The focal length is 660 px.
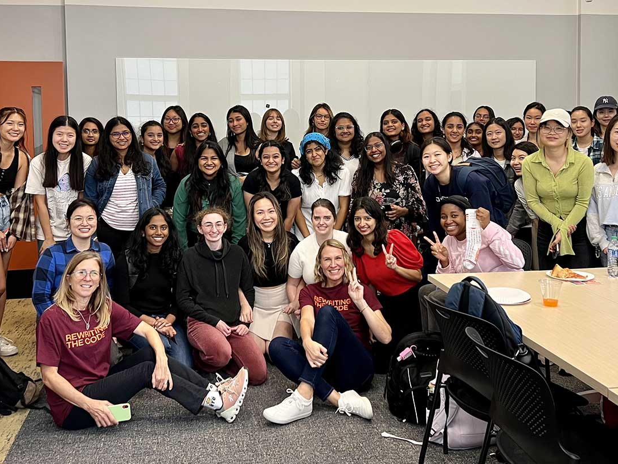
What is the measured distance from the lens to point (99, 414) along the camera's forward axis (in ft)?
9.92

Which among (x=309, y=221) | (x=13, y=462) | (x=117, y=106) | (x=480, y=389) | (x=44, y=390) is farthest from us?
(x=117, y=106)

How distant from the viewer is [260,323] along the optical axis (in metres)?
3.99

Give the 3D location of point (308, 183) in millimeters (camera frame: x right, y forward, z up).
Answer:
(-3, 4494, 334)

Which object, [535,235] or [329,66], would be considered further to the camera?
[329,66]

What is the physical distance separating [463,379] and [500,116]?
5184 millimetres

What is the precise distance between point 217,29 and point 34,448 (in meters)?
4.67

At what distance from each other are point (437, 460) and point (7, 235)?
3.11 metres

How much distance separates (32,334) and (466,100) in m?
4.66

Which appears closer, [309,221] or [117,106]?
[309,221]

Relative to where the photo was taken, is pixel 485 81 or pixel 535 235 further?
pixel 485 81

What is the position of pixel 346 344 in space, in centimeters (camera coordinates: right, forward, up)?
(19, 331, -57)

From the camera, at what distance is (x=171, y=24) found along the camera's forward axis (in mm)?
6491

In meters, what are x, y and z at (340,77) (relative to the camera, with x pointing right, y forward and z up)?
(0.33, 6.71, 1.58)

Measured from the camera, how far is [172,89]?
6495 millimetres

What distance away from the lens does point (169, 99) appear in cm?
651

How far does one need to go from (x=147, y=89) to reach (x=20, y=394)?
12.4ft

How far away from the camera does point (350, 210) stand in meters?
3.92

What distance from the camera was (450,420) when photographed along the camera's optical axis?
8.99ft

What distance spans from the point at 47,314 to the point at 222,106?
3.96m

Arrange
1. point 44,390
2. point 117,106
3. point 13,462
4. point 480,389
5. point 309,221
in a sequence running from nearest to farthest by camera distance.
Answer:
point 480,389 < point 13,462 < point 44,390 < point 309,221 < point 117,106

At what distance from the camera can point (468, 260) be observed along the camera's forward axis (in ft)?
10.9

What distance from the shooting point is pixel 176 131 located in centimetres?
527
